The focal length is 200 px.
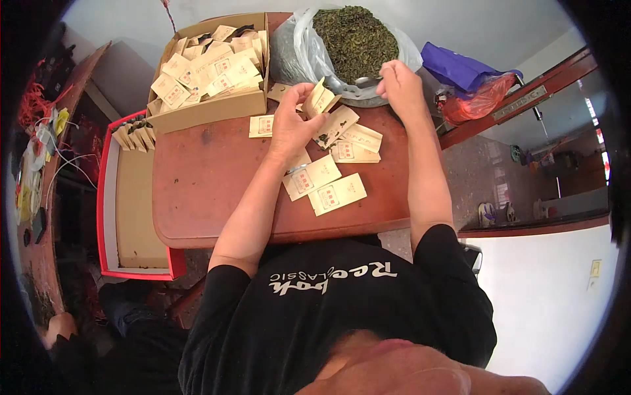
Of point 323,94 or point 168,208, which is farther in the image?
point 168,208

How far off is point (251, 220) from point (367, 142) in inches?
11.25

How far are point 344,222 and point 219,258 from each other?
0.256 meters

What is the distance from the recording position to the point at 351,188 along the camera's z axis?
40.5 centimetres

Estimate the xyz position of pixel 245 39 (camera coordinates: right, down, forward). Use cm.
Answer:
(-16.8, -37.1, 35.1)

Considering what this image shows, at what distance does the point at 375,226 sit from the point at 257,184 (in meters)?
0.268

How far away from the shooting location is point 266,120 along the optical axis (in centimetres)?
40.3

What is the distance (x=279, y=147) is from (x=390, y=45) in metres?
0.352

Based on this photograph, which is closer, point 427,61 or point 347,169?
point 347,169

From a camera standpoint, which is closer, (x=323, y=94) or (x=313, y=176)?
(x=323, y=94)

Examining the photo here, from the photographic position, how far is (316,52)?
325 millimetres

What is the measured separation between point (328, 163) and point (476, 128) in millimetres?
577

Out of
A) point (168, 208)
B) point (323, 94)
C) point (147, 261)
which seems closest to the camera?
point (323, 94)

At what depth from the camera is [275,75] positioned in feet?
1.342

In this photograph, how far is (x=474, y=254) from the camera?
1079 mm

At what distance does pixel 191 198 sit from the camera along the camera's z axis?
366mm

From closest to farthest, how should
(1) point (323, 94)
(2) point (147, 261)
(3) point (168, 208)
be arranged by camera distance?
(1) point (323, 94) < (3) point (168, 208) < (2) point (147, 261)

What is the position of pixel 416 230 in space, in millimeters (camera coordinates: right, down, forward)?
(198, 67, 357)

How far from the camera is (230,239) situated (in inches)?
12.34

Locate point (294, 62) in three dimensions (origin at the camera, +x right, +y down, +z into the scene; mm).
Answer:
(-46, -293, 371)

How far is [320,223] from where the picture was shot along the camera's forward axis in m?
0.411

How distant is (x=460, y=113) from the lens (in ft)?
1.565

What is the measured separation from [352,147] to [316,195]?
0.433ft
